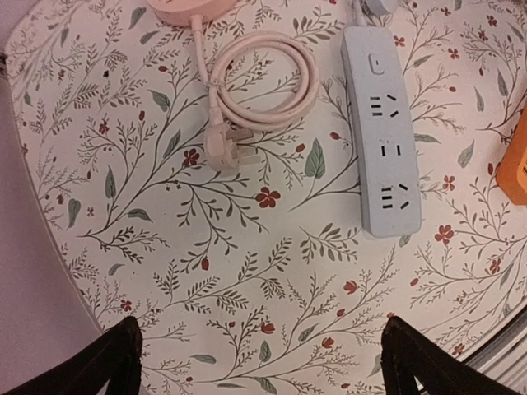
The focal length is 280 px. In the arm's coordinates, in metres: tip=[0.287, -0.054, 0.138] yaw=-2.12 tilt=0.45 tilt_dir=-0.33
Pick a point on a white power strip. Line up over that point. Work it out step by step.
White power strip: pixel (389, 172)
Where the gripper would land: (279, 257)
Offset right in the image ~ 0.083 m
Offset up in the image ~ 0.070 m
Image right, in the arm's axes = (cos(yaw), sin(yaw)) = (cos(-2.12), sin(-2.12)) = (-0.522, -0.853)
Image up, in the arm's axes = (-sin(yaw), cos(yaw)) = (0.853, -0.522)
Move = offset right * image right + offset up * image up = 0.083 * (-0.522, -0.853) + 0.070 * (0.853, -0.522) = (0.016, -0.107) m
Goal = tip + move = (0.287, -0.054) + (0.016, -0.107) = (0.303, -0.161) m
Distance to move = sqrt(0.016**2 + (-0.107)**2) = 0.108 m
Lined up to begin with (within 0.02 m)? 0.108 >= 0.02, so no
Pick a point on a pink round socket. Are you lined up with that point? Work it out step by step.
Pink round socket: pixel (176, 12)
Where the gripper would land: (279, 257)
Offset right in the image ~ -0.092 m
Offset up in the image ~ 0.221 m
Image right, in the arm's axes = (cos(yaw), sin(yaw)) = (cos(-2.12), sin(-2.12)) = (-0.522, -0.853)
Image up, in the arm's axes = (-sin(yaw), cos(yaw)) = (0.853, -0.522)
Move = offset right * image right + offset up * image up = -0.092 * (-0.522, -0.853) + 0.221 * (0.853, -0.522) = (0.237, -0.037) m
Goal = tip + move = (0.287, -0.054) + (0.237, -0.037) = (0.524, -0.091) m
Distance to move = sqrt(0.237**2 + (-0.037)**2) = 0.240 m
Lined up (within 0.02 m)? 0.240 >= 0.02, so no
